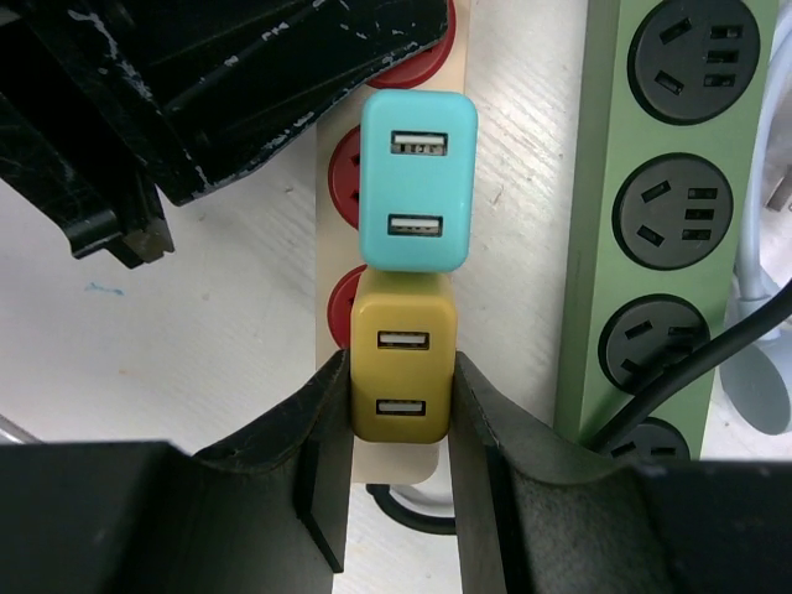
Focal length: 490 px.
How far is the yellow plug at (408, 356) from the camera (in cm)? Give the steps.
Real span ≈ 2.6 cm
Edge pixels: (352, 353), (454, 359)
Apparent span = √((454 - 352)² + (359 - 353)²) = 102 px
Depth = focal length · real span / apparent span = 490 · 2.6 / 102 = 12.5 cm
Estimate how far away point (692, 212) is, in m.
0.152
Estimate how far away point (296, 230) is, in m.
0.188
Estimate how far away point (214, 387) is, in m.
0.207
